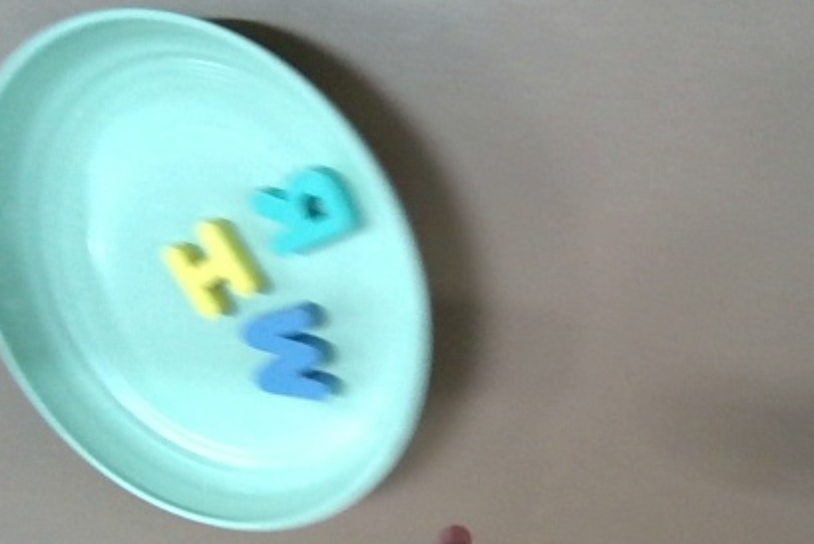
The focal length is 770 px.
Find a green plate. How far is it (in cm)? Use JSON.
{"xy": [130, 128], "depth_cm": 29.1}
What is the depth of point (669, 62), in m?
0.229
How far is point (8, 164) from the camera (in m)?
0.299
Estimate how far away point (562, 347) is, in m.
0.273
